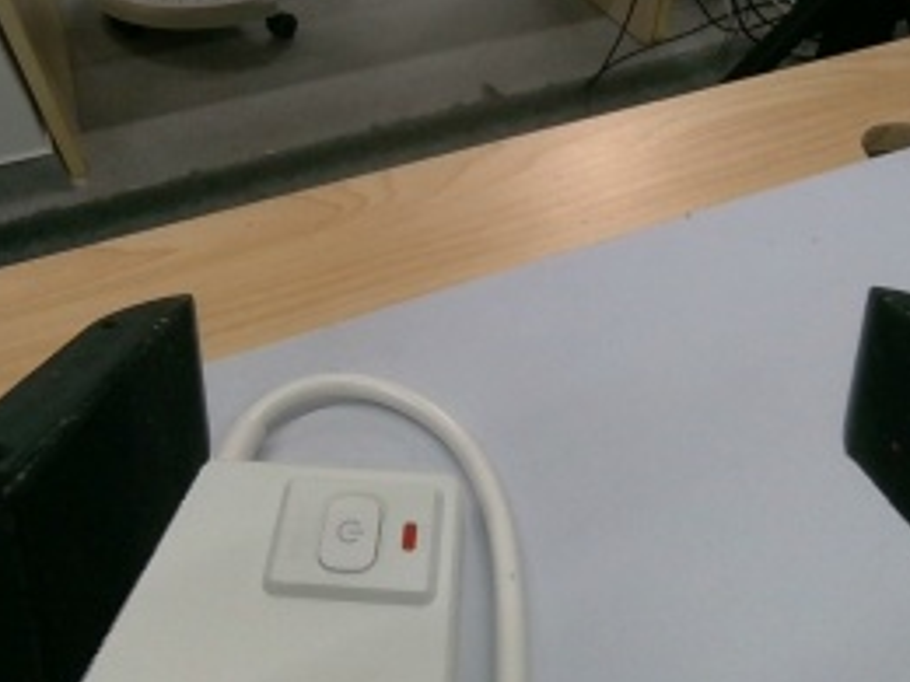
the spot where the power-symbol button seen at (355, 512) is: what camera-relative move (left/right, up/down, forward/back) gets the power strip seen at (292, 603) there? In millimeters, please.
right: 12; up: 16; forward: 13
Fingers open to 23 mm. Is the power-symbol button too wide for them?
Nope.
